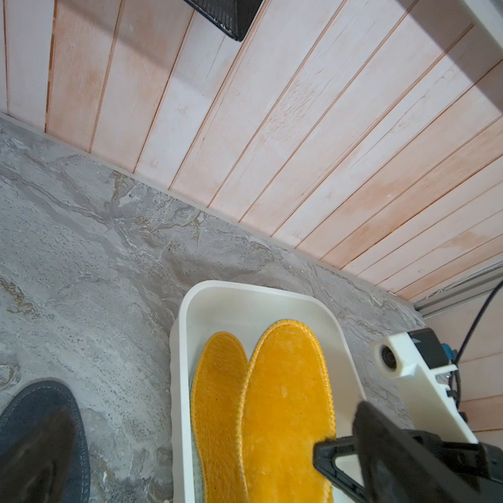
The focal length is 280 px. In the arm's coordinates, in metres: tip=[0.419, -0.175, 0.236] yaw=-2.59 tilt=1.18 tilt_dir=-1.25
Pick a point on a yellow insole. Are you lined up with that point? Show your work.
Yellow insole: at (286, 414)
Going straight down, the gripper lands at: (93, 461)
Offset right in the picture ≈ 0.111 m
Offset up in the picture ≈ 0.023 m
Picture right, in the arm's axes = (cos(yaw), sin(yaw)) = (cos(-2.59), sin(-2.59)) = (-0.852, -0.524)
Picture up, in the arm's axes = (-sin(yaw), cos(yaw)) = (0.524, -0.852)
Move = offset right × picture right + offset up × picture up = 0.111 × (-0.852, -0.524) + 0.023 × (0.524, -0.852) = (-0.083, -0.078) m
New position = tip + move = (0.419, -0.175) + (-0.083, -0.078) = (0.336, -0.253) m
Distance to move = √((-0.083)² + (-0.078)²) = 0.114 m
Lined up (within 0.02 m)? 0.114 ≥ 0.02, so no
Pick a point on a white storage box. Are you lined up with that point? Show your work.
White storage box: at (236, 308)
Going straight down, the gripper lands at: (93, 461)
Offset right in the picture ≈ 0.129 m
Offset up in the picture ≈ 0.152 m
Picture right, in the arm's axes = (cos(yaw), sin(yaw)) = (cos(-2.59), sin(-2.59)) = (-0.852, -0.524)
Picture up, in the arm's axes = (-sin(yaw), cos(yaw)) = (0.524, -0.852)
Move = offset right × picture right + offset up × picture up = 0.129 × (-0.852, -0.524) + 0.152 × (0.524, -0.852) = (-0.030, -0.197) m
New position = tip + move = (0.419, -0.175) + (-0.030, -0.197) = (0.389, -0.372) m
Distance to move = √((-0.030)² + (-0.197)²) = 0.199 m
Lined up (within 0.02 m)? 0.199 ≥ 0.02, so no
